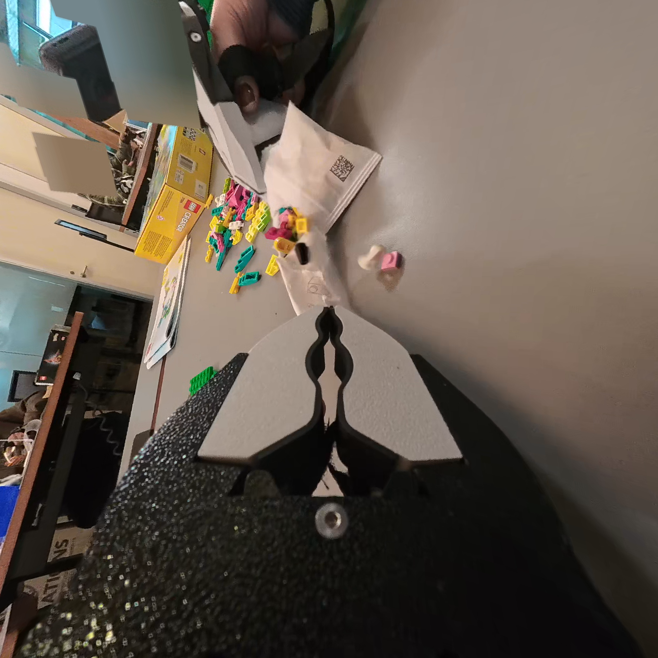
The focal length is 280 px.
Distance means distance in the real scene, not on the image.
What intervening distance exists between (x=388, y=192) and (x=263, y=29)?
0.17 m

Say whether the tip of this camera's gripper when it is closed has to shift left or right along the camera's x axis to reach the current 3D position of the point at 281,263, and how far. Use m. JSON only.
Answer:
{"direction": "left", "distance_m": 0.028}

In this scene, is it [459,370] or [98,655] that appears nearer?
[98,655]

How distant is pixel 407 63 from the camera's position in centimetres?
16.1

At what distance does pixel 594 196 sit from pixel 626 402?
0.06 metres

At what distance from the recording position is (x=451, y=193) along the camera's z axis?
4.75 inches

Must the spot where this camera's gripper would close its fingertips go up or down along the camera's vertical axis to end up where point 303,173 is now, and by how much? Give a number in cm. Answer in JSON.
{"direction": "up", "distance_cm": 8.8}

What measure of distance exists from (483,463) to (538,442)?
0.03 meters

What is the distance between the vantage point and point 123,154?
262.8 centimetres

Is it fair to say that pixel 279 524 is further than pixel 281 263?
No

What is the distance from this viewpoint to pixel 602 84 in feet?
0.29

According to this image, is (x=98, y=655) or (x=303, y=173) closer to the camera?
(x=98, y=655)

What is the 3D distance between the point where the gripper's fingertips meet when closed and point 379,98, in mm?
141

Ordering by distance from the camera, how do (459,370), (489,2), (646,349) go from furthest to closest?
(489,2) > (459,370) > (646,349)

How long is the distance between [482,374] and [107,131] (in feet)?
12.97

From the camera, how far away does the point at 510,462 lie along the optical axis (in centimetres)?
6.3

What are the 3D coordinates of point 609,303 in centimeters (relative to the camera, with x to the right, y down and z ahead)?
(7.8, -0.7, 7.7)

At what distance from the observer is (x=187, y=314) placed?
0.38 m

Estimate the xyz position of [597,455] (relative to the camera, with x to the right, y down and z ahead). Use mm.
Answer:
(70, 33, 72)

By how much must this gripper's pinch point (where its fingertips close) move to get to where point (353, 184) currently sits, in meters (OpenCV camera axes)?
(0.015, -0.078, 0.023)

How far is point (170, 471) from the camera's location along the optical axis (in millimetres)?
60

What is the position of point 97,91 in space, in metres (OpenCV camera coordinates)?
(-0.169, -0.174, 0.202)

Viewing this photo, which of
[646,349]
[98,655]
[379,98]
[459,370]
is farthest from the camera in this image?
[379,98]

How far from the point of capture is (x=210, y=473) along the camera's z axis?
6.0cm

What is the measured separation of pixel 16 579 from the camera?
1.01 m

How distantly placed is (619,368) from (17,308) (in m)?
4.34

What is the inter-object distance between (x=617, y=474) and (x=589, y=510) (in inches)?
0.45
